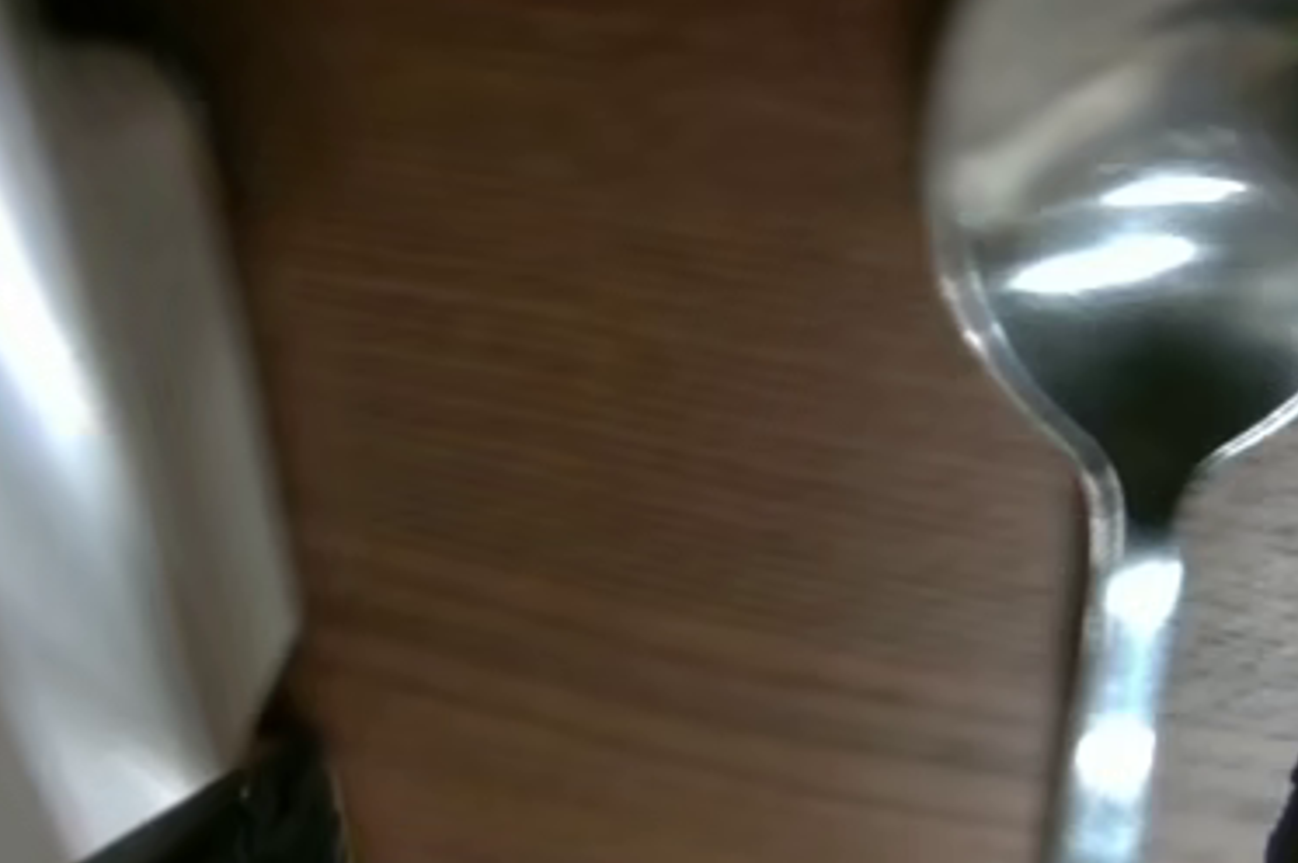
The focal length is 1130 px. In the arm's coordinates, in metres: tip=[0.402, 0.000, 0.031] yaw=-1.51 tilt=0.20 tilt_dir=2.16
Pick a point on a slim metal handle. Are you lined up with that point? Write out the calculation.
Slim metal handle: pixel (1132, 694)
Where the gripper would land: (870, 521)
Gap right in the image ≈ 0.032 m
Gap up in the image ≈ -0.020 m
Image right, in the arm's axes = (cos(yaw), sin(yaw)) = (cos(-1.51), sin(-1.51)) = (0.061, -0.998)
Image up, in the arm's axes = (-sin(yaw), cos(yaw)) = (0.998, 0.061)
Move = gap right × image right + gap up × image up = 0.032 × (0.061, -0.998) + (-0.020) × (0.998, 0.061) = (-0.018, -0.033) m
New position = tip + move = (0.402, 0.000) + (-0.018, -0.033) = (0.384, -0.033) m
Length of the move = √((-0.018)² + (-0.033)²) = 0.038 m
Lined up (within 0.02 m)? 0.038 ≥ 0.02, so no
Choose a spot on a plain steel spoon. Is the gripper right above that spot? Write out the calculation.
Plain steel spoon: pixel (1216, 64)
Where the gripper would land: (870, 521)
Gap right in the image ≈ 0.028 m
Gap up in the image ≈ 0.053 m
Image right, in the arm's axes = (cos(yaw), sin(yaw)) = (cos(-1.51), sin(-1.51)) = (0.061, -0.998)
Image up, in the arm's axes = (-sin(yaw), cos(yaw)) = (0.998, 0.061)
Move = gap right × image right + gap up × image up = 0.028 × (0.061, -0.998) + 0.053 × (0.998, 0.061) = (0.055, -0.025) m
New position = tip + move = (0.402, 0.000) + (0.055, -0.025) = (0.457, -0.025) m
Length of the move = √(0.055² + (-0.025)²) = 0.060 m
Lined up (within 0.02 m)? 0.060 ≥ 0.02, so no
